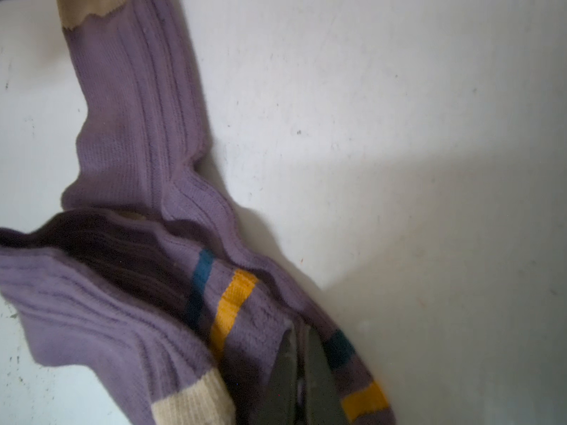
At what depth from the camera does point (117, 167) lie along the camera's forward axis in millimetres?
128

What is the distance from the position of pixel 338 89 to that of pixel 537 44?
6.4cm

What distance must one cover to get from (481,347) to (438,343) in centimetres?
1.3

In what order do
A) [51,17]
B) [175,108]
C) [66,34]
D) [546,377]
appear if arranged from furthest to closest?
[51,17], [66,34], [175,108], [546,377]

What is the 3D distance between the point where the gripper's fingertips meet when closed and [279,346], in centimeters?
1.6

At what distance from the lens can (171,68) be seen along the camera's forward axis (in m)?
0.120

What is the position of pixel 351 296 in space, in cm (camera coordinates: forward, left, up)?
(9.4, -2.7, -3.1)

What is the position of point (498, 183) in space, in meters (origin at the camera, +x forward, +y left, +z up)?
(0.074, -0.071, 0.009)

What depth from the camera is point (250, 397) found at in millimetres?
103

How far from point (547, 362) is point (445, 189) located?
0.192ft

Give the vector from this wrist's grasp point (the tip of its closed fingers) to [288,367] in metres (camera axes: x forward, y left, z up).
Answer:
(-0.023, 0.004, 0.005)

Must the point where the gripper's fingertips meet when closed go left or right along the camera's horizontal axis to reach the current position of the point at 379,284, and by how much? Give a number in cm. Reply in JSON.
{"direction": "right", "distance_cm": 3.1}

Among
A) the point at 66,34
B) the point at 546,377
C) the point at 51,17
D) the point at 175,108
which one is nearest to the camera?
the point at 546,377

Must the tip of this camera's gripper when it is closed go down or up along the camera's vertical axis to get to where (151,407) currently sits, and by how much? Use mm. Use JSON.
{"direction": "down", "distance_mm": 26}

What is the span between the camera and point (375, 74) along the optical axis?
3.47 inches

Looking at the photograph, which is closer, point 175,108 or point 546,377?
point 546,377

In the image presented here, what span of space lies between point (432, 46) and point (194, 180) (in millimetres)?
106

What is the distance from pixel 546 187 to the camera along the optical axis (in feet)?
0.226

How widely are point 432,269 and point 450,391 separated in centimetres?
4.0

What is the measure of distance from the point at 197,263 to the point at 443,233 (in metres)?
0.099

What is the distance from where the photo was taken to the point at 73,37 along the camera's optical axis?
14.6 centimetres

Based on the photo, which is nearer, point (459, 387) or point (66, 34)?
point (459, 387)

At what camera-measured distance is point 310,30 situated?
98 millimetres

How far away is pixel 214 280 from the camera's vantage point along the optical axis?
4.17 inches

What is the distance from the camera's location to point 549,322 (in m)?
0.069

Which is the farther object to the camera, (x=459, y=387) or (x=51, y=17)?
(x=51, y=17)

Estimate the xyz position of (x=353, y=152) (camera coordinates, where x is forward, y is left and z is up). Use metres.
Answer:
(0.092, -0.028, 0.022)
